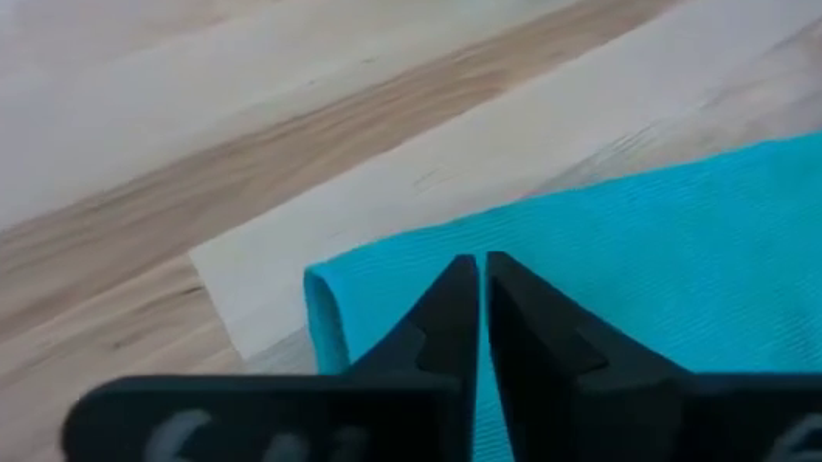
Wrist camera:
forward distance from the gripper tips along the gripper's pointing direction to the teal towel seen at x=742, y=253 (centimetres): 8.1
L/R of the teal towel seen at x=742, y=253 w.r.t. gripper: right
